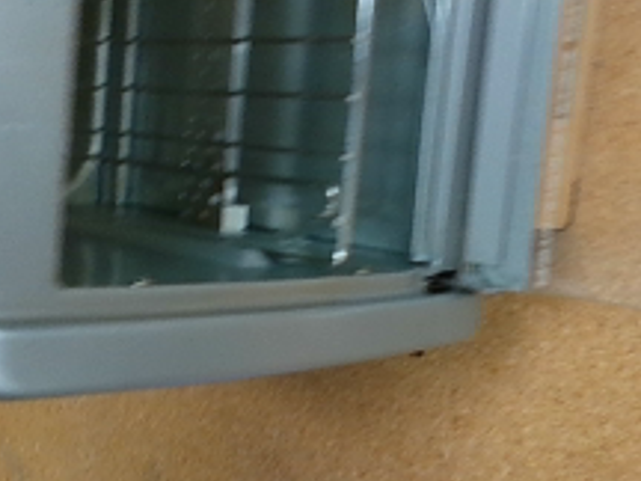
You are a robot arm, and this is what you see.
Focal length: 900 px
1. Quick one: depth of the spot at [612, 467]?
369 millimeters
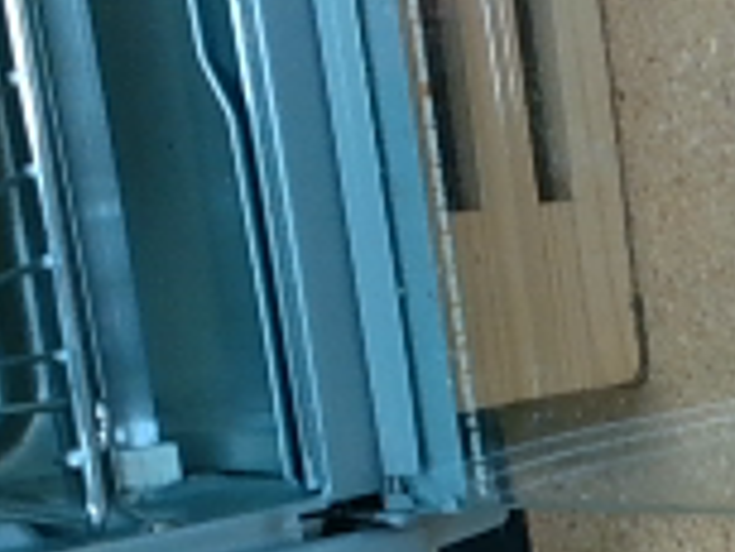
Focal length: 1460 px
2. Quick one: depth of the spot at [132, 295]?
411 millimeters
